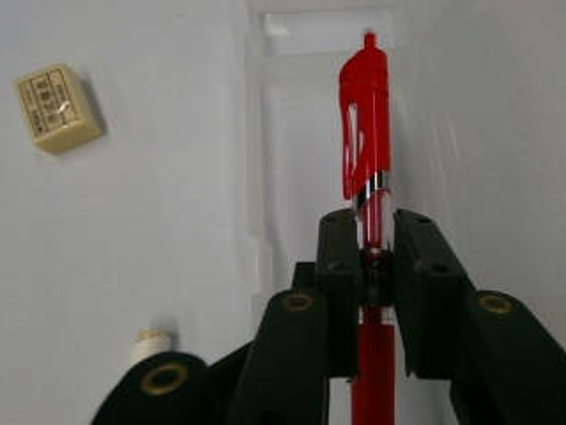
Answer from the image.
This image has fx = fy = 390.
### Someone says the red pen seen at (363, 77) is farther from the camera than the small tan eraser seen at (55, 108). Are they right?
No.

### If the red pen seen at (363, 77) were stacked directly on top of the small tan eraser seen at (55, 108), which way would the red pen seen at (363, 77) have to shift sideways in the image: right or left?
Left.

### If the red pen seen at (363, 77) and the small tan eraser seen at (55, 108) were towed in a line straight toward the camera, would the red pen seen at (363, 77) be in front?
Yes.

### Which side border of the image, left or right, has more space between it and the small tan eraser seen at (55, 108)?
Right.

